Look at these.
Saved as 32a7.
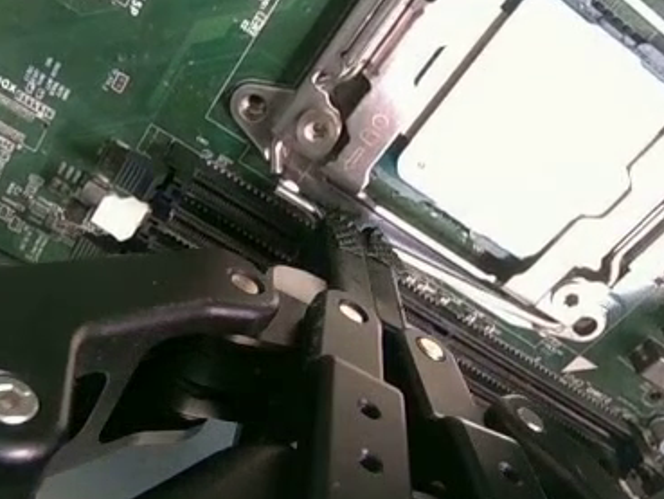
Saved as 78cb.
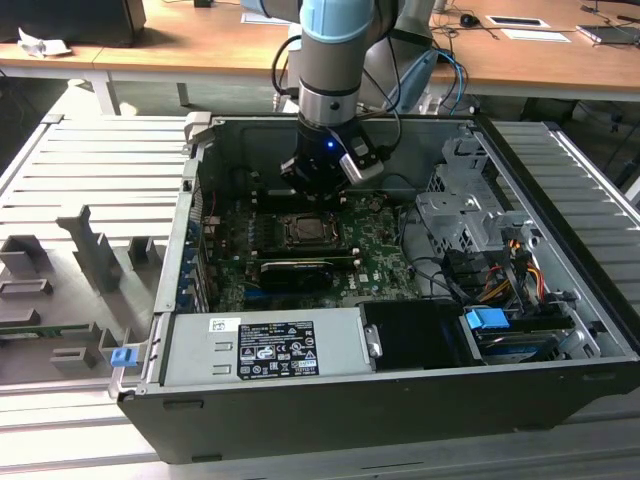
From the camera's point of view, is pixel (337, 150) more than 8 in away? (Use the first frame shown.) no
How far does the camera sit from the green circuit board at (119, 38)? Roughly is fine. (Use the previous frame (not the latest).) It's about 6 in away.
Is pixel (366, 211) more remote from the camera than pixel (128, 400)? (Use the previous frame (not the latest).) yes
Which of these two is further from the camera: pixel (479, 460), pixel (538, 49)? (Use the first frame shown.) That would be pixel (538, 49).
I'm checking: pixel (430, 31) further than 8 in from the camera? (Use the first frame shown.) no
